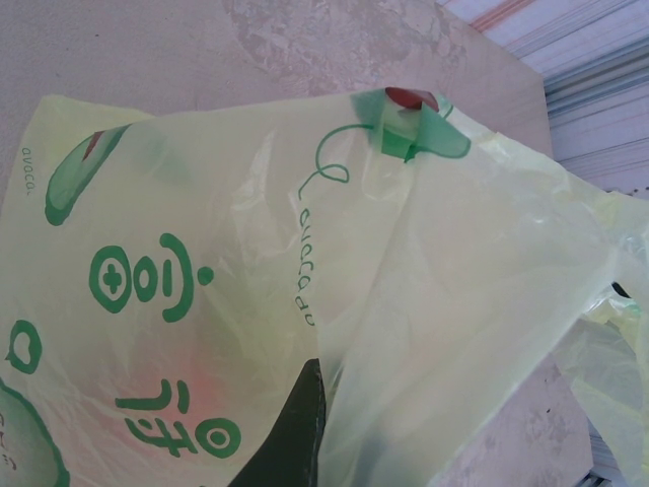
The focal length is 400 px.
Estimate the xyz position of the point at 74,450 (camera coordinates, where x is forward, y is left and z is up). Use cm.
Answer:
(20.3, 12.8, -10.9)

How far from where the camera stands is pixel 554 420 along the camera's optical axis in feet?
1.933

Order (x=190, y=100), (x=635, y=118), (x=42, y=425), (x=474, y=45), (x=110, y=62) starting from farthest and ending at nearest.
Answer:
(x=635, y=118) > (x=474, y=45) > (x=190, y=100) > (x=110, y=62) > (x=42, y=425)

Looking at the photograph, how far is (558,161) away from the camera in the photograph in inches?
30.10

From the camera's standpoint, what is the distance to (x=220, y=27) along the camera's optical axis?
318mm

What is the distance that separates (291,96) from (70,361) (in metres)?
0.265

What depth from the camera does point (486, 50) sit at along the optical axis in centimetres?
61.3

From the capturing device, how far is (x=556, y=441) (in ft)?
1.917

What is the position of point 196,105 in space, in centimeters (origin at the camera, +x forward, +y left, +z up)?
(29.5, 9.3, 10.2)

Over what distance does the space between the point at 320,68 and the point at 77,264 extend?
0.930 feet

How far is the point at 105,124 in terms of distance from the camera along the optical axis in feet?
0.815

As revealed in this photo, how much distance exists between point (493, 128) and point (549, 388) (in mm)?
401

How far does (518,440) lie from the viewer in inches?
20.40

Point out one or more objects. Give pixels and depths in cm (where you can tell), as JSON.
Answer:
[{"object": "striped wall", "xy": [598, 81], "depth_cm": 71.2}, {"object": "bag", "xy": [436, 304]}, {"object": "mottled beige tabletop", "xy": [203, 51], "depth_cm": 30.5}]

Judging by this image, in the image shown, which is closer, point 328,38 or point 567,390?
point 328,38

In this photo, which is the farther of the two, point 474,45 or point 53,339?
point 474,45

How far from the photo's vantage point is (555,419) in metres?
0.592

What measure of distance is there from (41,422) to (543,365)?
62.6 cm
